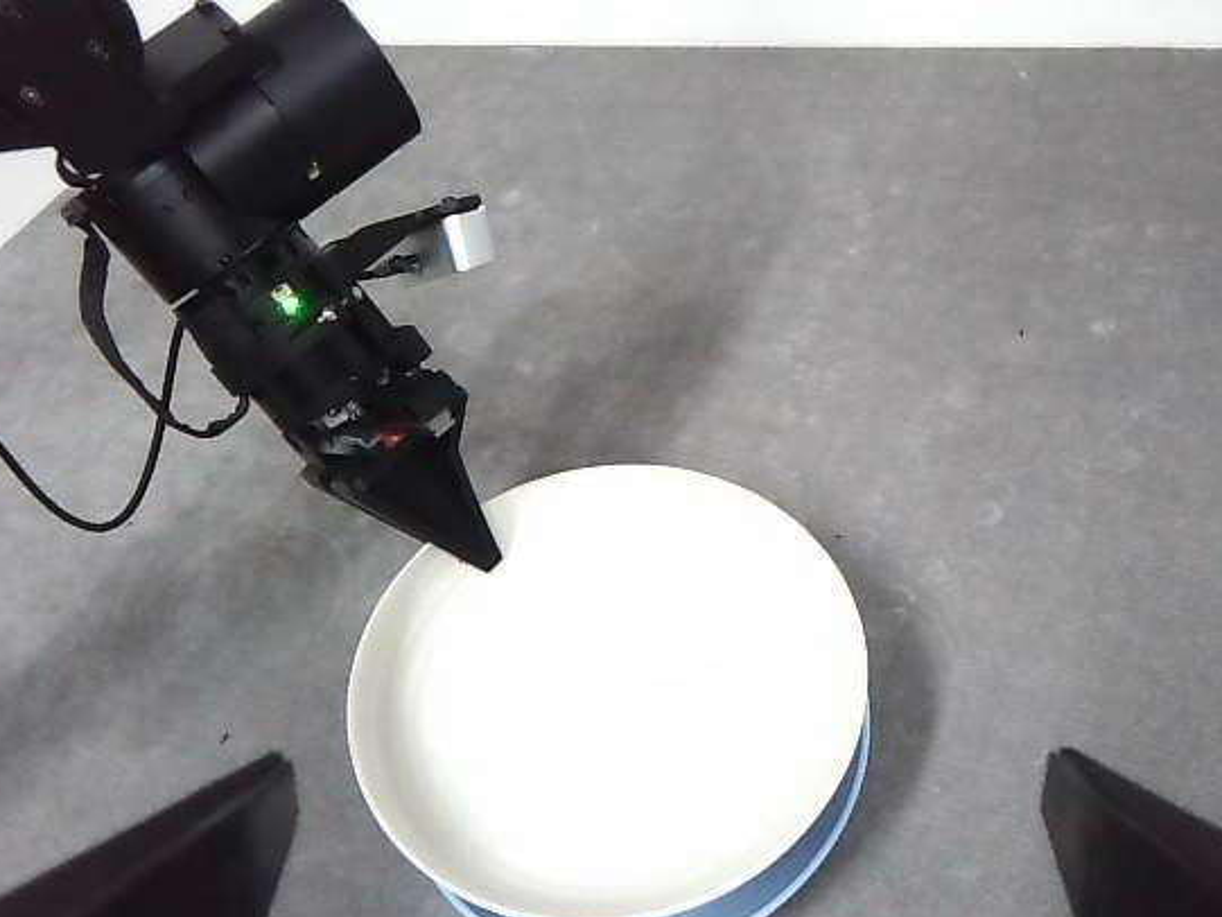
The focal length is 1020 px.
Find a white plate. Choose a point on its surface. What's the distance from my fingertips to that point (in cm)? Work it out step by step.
Where the fingertips would meet: pixel (676, 783), depth: about 12.3 cm
White plate: pixel (601, 728), depth: about 41.6 cm
Ahead = object depth - fingertip depth = 41.6 - 12.3 = 29.3 cm
Right of the fingertips: about -2.8 cm
Down from the fingertips: about 4.8 cm
Straight-line distance = sqrt(ahead^2 + right^2 + down^2) = sqrt(29.3^2 + (-2.8)^2 + 4.8^2) = 29.8 cm
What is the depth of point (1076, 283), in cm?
56.4
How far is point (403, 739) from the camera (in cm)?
40.8
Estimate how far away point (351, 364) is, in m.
0.380
